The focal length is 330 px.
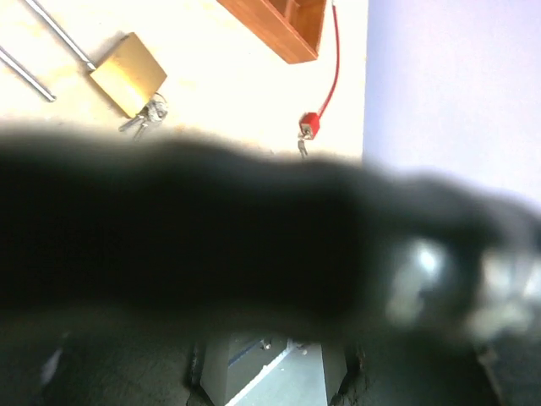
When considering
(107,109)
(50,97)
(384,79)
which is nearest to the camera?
(50,97)

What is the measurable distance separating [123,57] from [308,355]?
0.578m

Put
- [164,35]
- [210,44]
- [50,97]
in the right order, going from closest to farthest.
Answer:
[50,97], [164,35], [210,44]

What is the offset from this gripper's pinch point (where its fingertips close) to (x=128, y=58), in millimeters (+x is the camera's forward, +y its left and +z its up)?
(116, 120, 136)

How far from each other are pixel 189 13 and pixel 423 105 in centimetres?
55.4

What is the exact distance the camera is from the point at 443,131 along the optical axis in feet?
2.268

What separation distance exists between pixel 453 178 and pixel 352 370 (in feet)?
2.389

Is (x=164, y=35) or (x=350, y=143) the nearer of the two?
(x=164, y=35)

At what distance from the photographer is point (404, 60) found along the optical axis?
71.4 cm

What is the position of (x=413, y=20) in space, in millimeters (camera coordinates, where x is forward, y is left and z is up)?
(693, -295, 388)

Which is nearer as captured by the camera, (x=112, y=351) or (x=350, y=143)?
(x=112, y=351)

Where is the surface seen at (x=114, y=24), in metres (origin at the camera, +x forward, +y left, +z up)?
(0.269, 0.132, 0.148)

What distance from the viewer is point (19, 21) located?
0.718ft

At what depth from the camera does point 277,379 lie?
54.2cm

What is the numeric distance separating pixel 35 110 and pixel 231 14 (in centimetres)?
24.0

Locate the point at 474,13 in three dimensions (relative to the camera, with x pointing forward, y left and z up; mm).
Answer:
(633, -387, 369)

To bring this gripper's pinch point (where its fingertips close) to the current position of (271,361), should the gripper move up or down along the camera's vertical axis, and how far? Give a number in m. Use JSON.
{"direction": "down", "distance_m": 0.230}

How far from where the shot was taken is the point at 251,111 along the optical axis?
0.423 metres

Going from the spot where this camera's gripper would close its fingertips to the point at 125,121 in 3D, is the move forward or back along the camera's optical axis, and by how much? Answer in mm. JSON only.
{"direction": "forward", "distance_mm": 137}

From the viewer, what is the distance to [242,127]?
1.354ft

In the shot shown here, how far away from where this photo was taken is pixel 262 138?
448 mm

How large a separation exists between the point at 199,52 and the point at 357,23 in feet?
1.469

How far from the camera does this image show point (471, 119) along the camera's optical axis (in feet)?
2.165

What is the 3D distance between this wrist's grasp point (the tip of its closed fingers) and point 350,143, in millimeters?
589

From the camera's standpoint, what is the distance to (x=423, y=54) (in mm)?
692

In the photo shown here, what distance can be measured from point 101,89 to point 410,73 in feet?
2.135

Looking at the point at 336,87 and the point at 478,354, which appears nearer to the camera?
the point at 478,354
